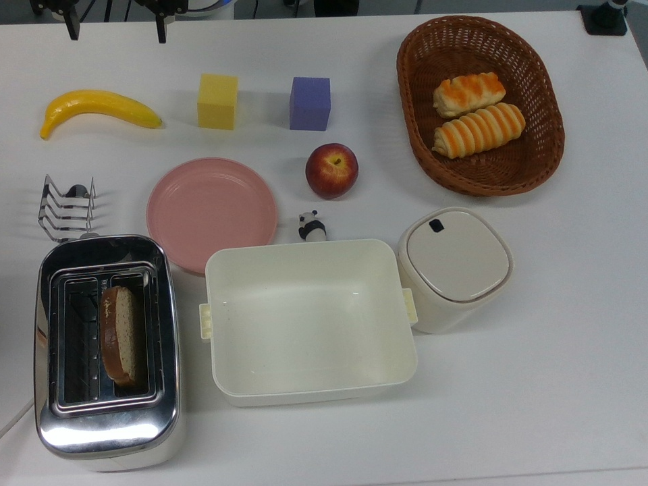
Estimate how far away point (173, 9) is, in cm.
59.2
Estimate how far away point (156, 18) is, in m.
0.605
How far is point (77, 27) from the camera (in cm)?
63.4
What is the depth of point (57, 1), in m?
0.593
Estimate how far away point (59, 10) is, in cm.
59.5
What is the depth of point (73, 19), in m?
0.617
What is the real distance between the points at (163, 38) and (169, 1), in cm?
4.7
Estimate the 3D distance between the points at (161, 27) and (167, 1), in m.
0.030
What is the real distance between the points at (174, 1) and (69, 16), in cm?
11.1
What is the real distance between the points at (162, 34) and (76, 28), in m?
0.091
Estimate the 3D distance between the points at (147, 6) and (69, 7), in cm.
7.8
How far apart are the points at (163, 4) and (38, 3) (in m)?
0.122
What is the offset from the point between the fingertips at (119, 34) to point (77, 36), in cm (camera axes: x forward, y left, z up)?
-0.7, 4.2, -0.5
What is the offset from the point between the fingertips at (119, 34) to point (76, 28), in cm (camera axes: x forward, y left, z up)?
-1.2, 4.2, 0.2
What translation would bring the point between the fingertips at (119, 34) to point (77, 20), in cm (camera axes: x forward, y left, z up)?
-0.9, 4.2, 1.1
